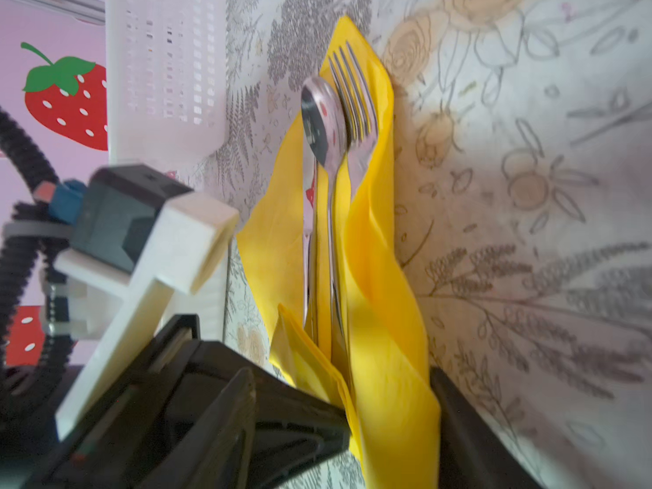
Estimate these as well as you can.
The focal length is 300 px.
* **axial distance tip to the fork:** 91 millimeters
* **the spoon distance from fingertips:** 111 millimeters
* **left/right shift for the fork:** right: 9 millimeters
